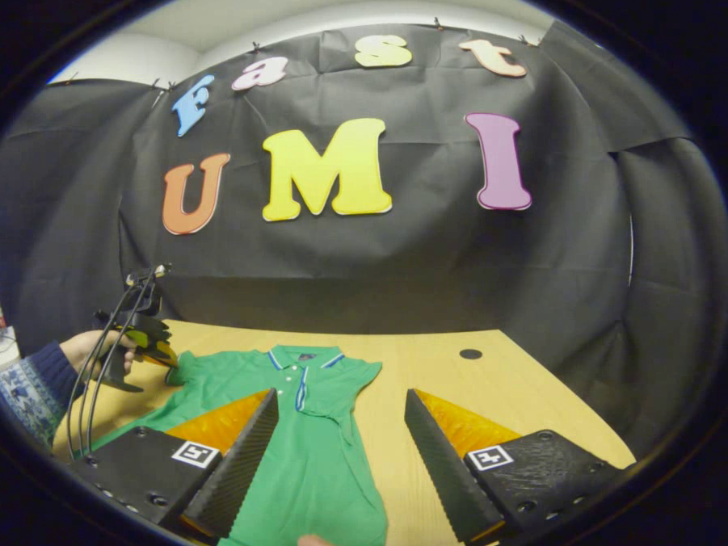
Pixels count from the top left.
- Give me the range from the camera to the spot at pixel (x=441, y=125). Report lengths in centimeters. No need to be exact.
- Depth: 57 cm.
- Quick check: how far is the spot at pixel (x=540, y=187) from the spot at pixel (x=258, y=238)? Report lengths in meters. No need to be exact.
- Straight line: 0.79 m.
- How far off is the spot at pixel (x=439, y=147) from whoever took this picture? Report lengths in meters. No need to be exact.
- Somewhere near 0.57 m.
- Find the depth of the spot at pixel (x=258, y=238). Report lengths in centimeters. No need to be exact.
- Approximately 66 cm.
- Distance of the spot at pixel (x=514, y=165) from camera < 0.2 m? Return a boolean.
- False
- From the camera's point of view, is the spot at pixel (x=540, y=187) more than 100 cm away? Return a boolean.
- False
